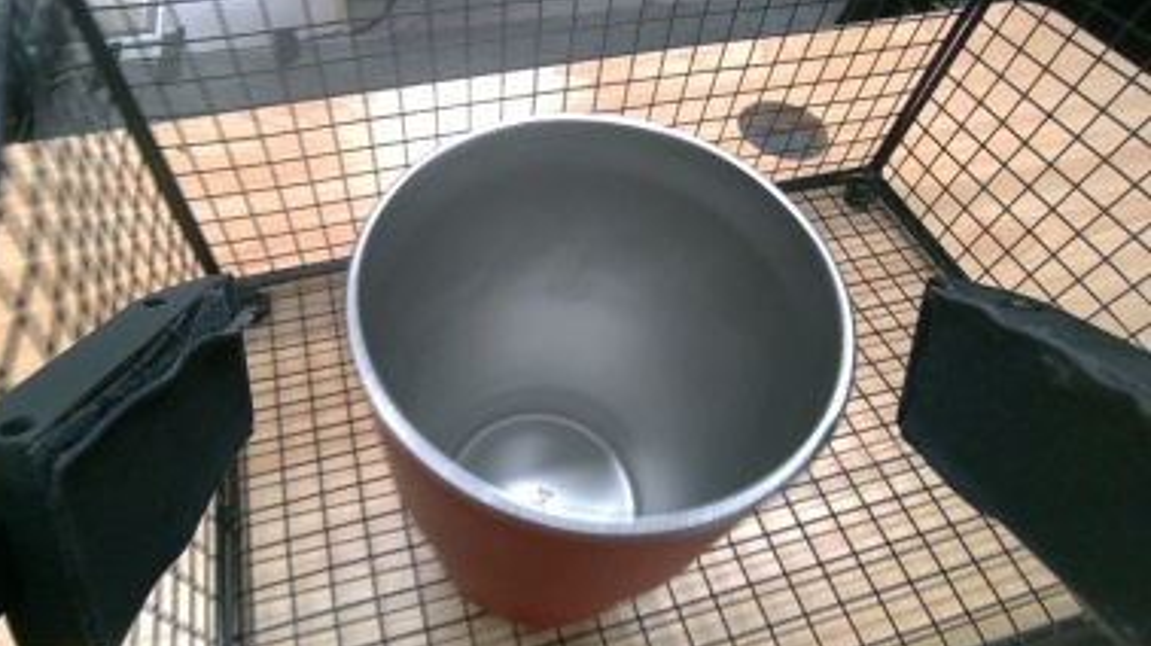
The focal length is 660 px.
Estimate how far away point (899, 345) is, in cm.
27.7
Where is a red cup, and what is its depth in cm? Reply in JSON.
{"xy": [552, 568], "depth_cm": 10.4}
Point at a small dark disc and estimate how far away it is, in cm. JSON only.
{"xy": [781, 129], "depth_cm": 36.7}
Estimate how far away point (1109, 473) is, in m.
0.059
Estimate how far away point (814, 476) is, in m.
0.239
